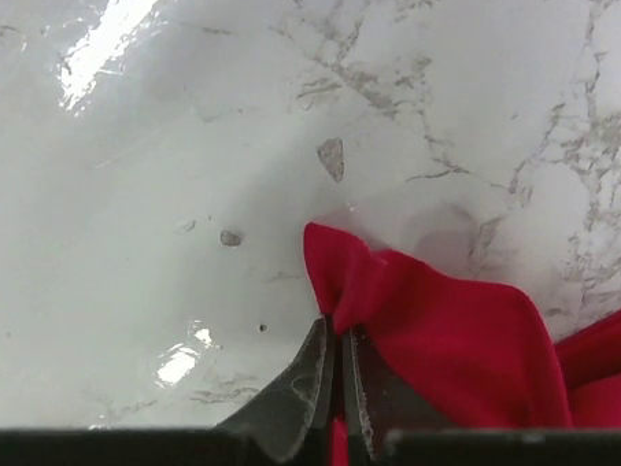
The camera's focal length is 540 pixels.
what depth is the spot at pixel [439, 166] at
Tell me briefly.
Depth: 5.5 inches.
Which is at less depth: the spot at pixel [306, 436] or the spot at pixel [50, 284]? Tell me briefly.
Should be the spot at pixel [306, 436].
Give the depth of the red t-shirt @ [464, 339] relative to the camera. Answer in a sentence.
Its depth is about 5.8 inches.
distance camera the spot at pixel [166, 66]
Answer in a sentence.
It's 4.9 inches away.
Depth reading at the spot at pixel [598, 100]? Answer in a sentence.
It's 5.4 inches away.
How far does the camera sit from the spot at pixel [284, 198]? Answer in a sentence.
I'd say 5.4 inches.
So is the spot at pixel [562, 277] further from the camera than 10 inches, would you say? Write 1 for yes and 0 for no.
0
